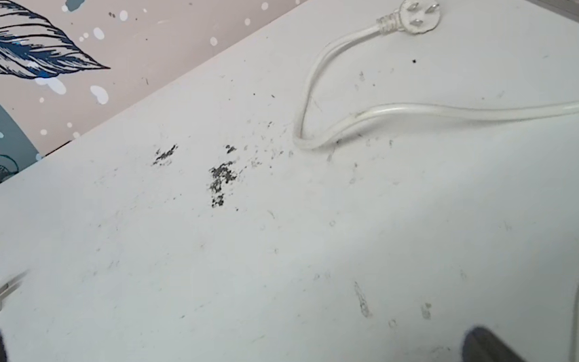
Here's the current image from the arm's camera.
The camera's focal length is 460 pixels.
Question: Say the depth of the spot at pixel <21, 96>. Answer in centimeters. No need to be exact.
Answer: about 54 centimeters

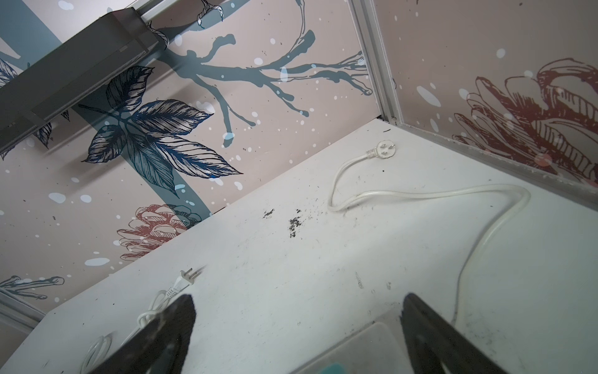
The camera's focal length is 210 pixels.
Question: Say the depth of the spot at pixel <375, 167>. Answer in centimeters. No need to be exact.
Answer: about 39 centimeters

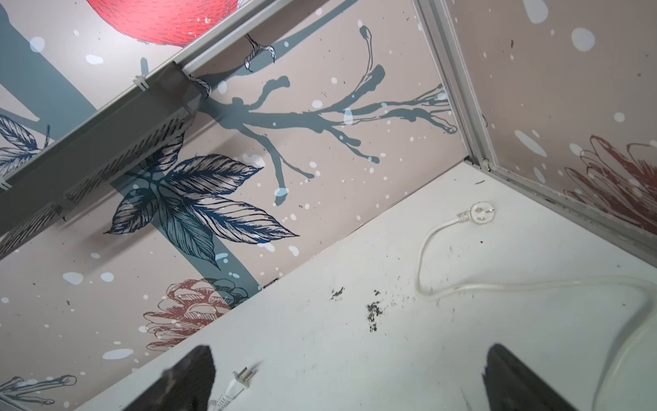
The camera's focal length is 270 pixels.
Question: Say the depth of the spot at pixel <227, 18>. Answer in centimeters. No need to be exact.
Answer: about 43 centimeters

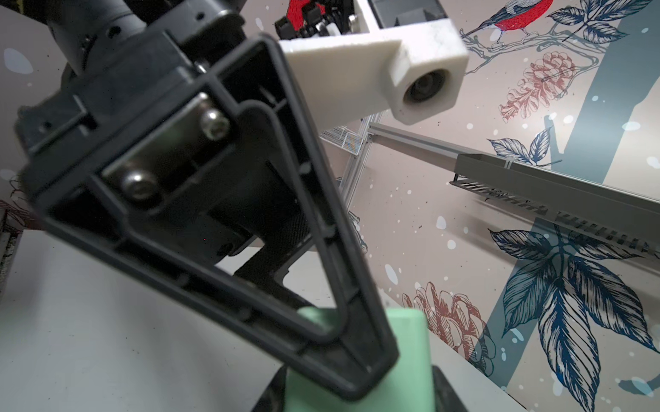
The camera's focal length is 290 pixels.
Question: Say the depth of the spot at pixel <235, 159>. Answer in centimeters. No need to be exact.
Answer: about 8 centimeters

